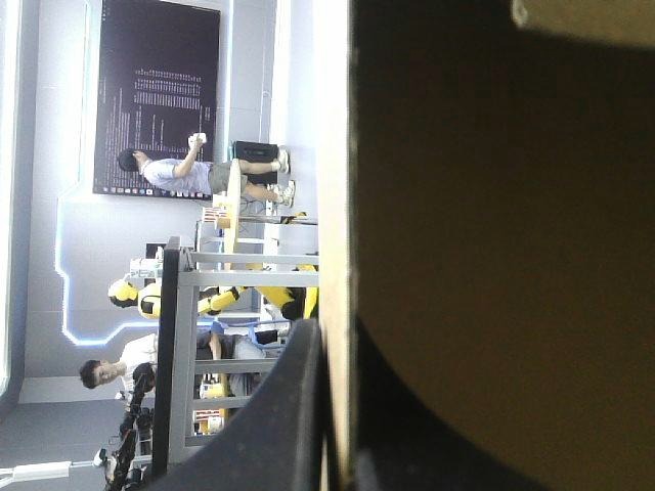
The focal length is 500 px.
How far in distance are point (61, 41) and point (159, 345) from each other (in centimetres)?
455.9

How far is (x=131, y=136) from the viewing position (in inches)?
210.44

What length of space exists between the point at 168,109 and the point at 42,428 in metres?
3.345

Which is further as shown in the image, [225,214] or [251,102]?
[251,102]

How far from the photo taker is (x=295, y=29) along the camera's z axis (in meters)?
5.367

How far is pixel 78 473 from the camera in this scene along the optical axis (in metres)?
2.165

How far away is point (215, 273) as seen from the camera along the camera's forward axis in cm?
170.6

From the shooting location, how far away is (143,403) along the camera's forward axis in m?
2.648

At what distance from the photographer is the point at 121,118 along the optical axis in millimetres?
5291

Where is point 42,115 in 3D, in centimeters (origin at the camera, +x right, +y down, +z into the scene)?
(-278.3, -104.6, 506.4)

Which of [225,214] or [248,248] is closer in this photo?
[225,214]

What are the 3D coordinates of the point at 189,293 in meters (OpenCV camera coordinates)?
(-0.438, 0.238, 1.661)

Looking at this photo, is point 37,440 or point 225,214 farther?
point 37,440

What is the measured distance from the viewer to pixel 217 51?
5517mm

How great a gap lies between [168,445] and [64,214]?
4234 mm

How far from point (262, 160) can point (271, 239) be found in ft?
3.249

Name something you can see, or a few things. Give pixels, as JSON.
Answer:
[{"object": "brown box", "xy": [492, 205]}]

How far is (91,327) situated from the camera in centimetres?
543.9
